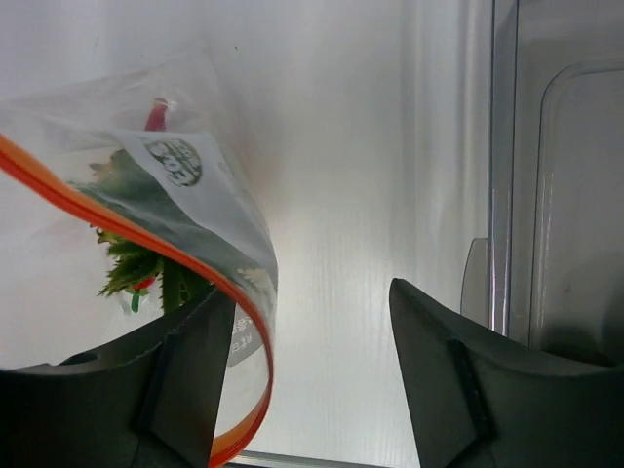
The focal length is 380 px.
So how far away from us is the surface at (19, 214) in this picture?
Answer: Roughly 37.1 centimeters from the viewpoint.
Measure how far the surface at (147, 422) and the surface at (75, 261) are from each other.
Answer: They're about 36.2 centimeters apart.
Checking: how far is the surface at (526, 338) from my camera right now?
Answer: Estimated at 31.6 centimeters.
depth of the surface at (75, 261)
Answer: 37.1 centimeters or so.
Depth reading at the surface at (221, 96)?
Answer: 31.4 centimeters from the camera.
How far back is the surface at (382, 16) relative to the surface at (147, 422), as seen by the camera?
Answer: Roughly 20.9 centimeters.
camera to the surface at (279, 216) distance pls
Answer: Roughly 32.8 centimeters from the viewpoint.
